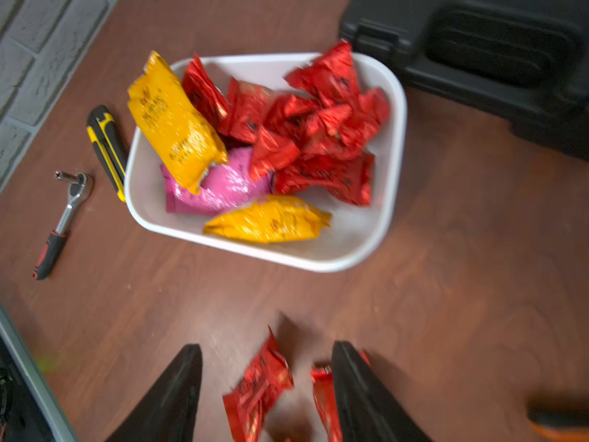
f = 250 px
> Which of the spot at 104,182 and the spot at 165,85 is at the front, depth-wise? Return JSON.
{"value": "spot at 165,85"}
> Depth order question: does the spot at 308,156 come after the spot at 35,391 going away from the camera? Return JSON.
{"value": false}
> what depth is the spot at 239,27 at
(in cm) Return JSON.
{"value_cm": 30.5}
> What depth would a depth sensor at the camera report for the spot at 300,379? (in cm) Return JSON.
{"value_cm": 23.7}
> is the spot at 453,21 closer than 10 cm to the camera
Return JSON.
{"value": false}
